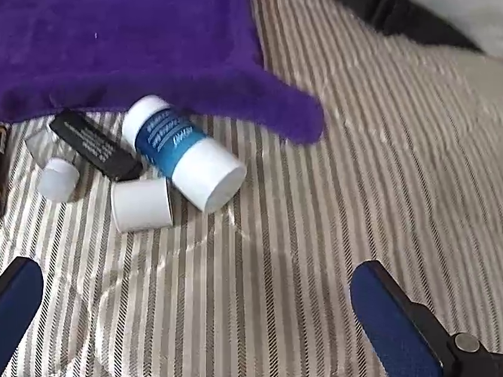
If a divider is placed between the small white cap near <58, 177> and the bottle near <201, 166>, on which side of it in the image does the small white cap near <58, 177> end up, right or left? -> left
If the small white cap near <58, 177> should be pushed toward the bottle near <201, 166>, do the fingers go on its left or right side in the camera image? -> left
